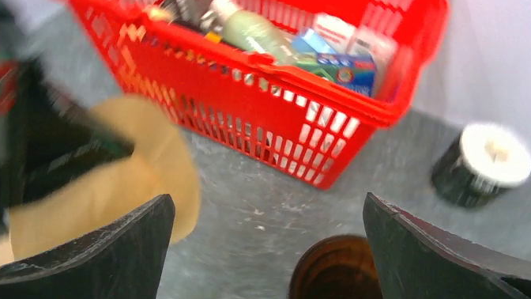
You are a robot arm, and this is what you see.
Seen from the camera, the filter at (483, 166) lies at a depth of 46.3 centimeters.
From the lens, the red basket at (262, 107) is about 41.5 centimeters away.
